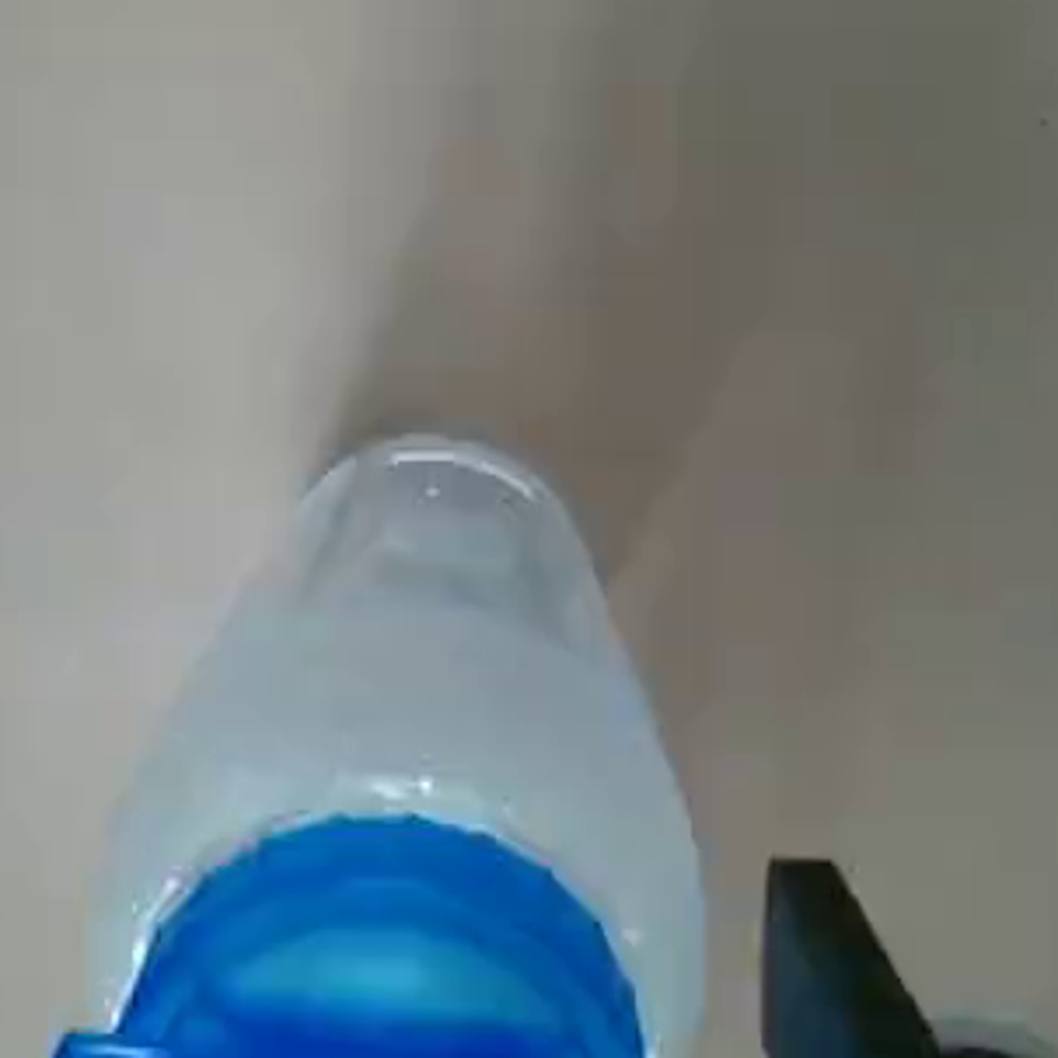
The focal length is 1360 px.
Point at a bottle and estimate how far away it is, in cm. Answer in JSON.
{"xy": [396, 916], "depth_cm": 14.3}
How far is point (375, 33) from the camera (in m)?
0.365
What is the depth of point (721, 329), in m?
0.375
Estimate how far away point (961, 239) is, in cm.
37.1
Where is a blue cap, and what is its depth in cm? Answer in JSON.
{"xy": [375, 1049], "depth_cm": 13.8}
